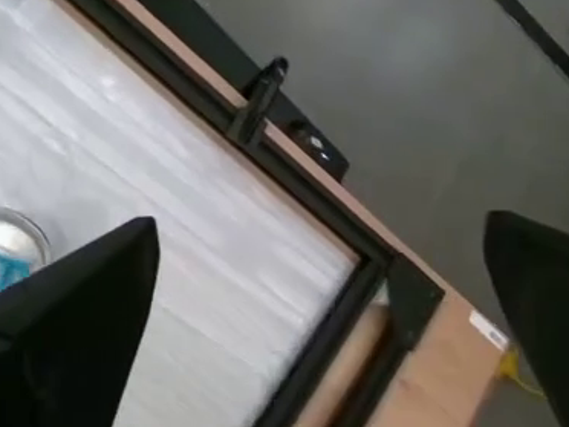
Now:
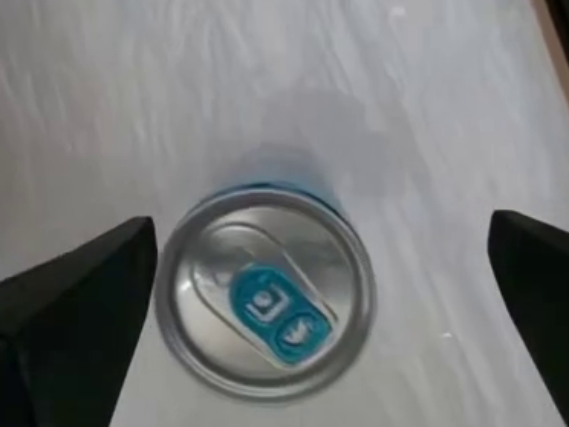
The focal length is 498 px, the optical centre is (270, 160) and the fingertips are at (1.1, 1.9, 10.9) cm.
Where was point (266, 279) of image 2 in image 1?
out of view
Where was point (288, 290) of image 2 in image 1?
[0, 260]
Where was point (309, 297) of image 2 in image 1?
[13, 257]
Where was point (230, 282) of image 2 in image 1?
out of view
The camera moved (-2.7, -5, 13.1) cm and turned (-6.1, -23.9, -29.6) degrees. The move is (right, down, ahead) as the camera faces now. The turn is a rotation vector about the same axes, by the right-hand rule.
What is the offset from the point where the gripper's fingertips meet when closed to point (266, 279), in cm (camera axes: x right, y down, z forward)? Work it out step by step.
In image 1: out of view, so can't triangulate
Estimated depth: about 11.5 cm
Right of the camera = (x - centre x) * depth / focal length = (266 - 270) * 11.5 / 498 = -0.1 cm
Down from the camera = (y - centre y) * depth / focal length = (279 - 160) * 11.5 / 498 = 2.7 cm
From the fingertips = (right, down, depth) - fingertips = (-0.1, 2.7, 11.5) - (1.1, 1.9, 10.9) = (-1.2, 0.8, 0.6) cm
Between the fingers? maybe
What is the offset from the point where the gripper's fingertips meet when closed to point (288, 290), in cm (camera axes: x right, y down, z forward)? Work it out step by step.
In image 1: (0, 260)
Lens distortion: small
Corrected for the turn = (0, 260) rotated by (6.1, 23.9, 29.6) degrees = (224, 120)
Shift in y = 120 - 290 = -170 px
Pixels from centre = 120 - 160 = -40 px
Depth = (focal length * move down - pixels from centre * move ahead) / shift = (498 * (-5) - (-40) * 13.1) / (-170) = (-2490 - (-524)) / (-170) = -1966 / (-170) = 11.6 cm
Right of the camera = (x - centre x) * depth / focal length = (288 - 270) * 11.6 / 498 = 0.4 cm
Down from the camera = (y - centre y) * depth / focal length = (290 - 160) * 11.6 / 498 = 3.0 cm
From the fingertips = (right, down, depth) - fingertips = (0.4, 3.0, 11.6) - (1.1, 1.9, 10.9) = (-0.7, 1.1, 0.7) cm
Between the fingers? maybe
